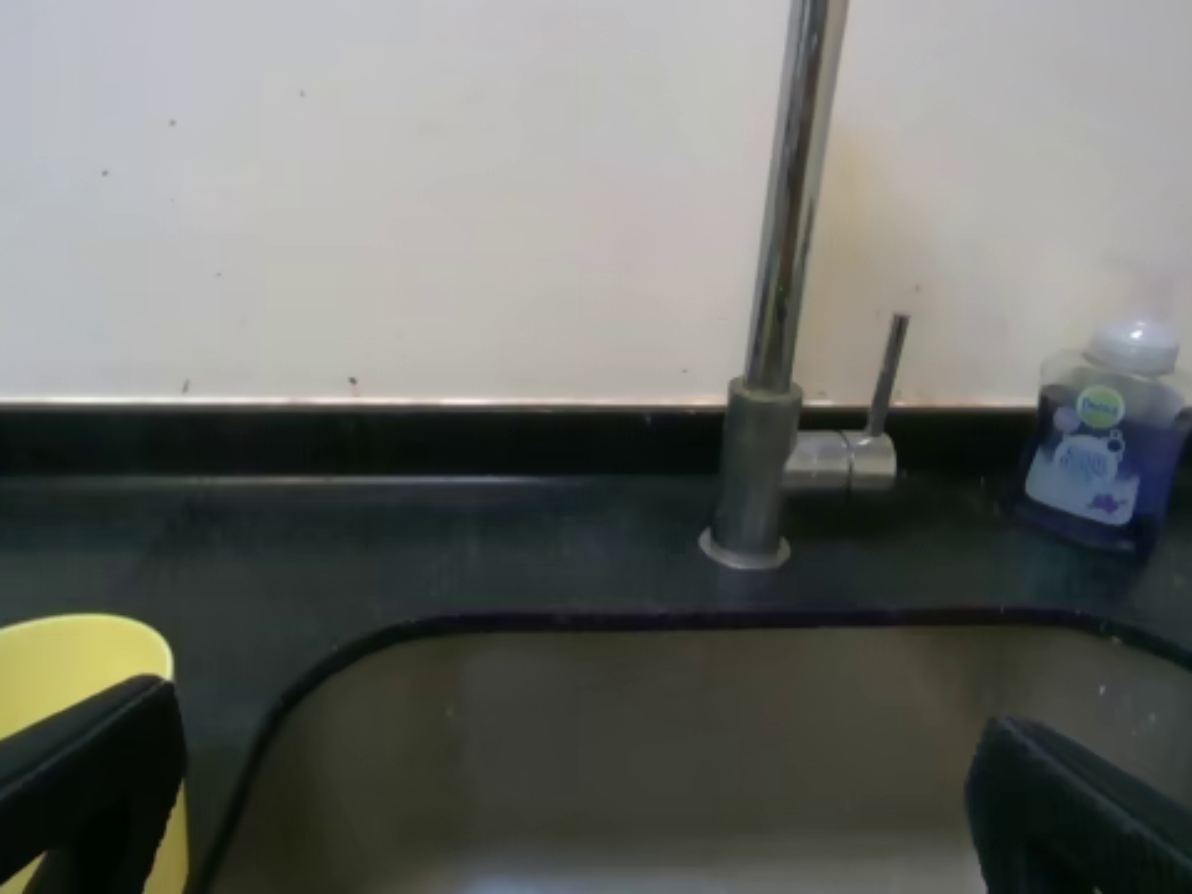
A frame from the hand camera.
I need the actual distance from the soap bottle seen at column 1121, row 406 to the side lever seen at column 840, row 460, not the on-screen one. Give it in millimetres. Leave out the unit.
154
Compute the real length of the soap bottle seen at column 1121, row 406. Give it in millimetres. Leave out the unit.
124
